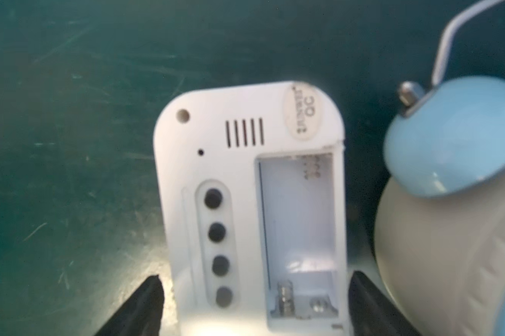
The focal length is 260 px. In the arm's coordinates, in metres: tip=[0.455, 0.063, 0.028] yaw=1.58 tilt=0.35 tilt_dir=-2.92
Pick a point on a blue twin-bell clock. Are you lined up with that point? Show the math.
Blue twin-bell clock: at (500, 247)
Spot straight below the gripper: (260, 302)
Error right in the image: about 0.047 m
Error up in the image: about 0.040 m
Image right, in the arm's axes = (cos(yaw), sin(yaw)) = (cos(1.58), sin(1.58)) = (-0.009, 1.000)
Image up, in the arm's axes = (-sin(yaw), cos(yaw)) = (-1.000, -0.009)
Move = error right * image right + error up * image up = 0.047 * (-0.009, 1.000) + 0.040 * (-1.000, -0.009) = (-0.040, 0.047) m
Target = tip + move = (0.455, 0.063) + (-0.040, 0.047) = (0.415, 0.110) m
Length of the move = sqrt((-0.040)^2 + 0.047^2) = 0.062 m
Lined up (within 0.02 m)? 0.062 >= 0.02, so no
